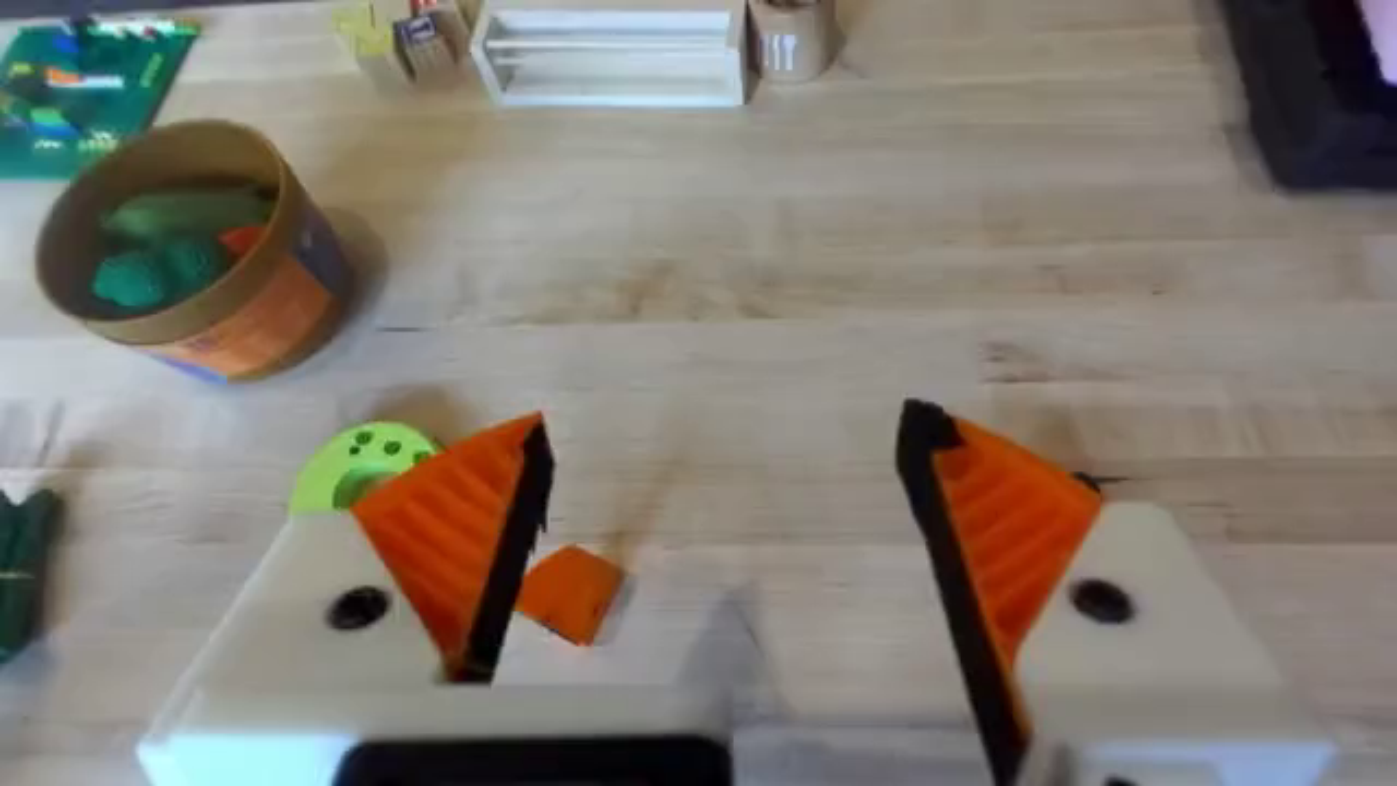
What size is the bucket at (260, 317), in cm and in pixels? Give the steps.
Physical size: about 15.5 cm
Opposite edges: (113, 151), (266, 374)
Size in the image = sqrt((266 - 113)^2 + (374 - 151)^2) = 270 px
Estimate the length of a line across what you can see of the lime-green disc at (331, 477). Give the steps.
Physical size: about 7.7 cm
Opposite edges: (288, 505), (412, 427)
Size in the image = sqrt((412 - 288)^2 + (505 - 427)^2) = 146 px
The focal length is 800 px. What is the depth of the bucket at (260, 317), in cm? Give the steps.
Distance from the camera = focal length * physical size / size in the image = 800 * 15.5 / 270 = 45.9 cm
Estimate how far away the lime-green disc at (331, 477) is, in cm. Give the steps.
Distance from the camera = focal length * physical size / size in the image = 800 * 7.7 / 146 = 42.2 cm
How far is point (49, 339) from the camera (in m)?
0.513
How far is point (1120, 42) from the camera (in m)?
0.550
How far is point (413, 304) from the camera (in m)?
0.503
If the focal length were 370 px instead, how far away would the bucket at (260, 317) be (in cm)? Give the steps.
Distance from the camera = focal length * physical size / size in the image = 370 * 15.5 / 270 = 21.2 cm
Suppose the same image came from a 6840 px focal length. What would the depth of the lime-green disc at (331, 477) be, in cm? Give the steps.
Distance from the camera = focal length * physical size / size in the image = 6840 * 7.7 / 146 = 360.7 cm
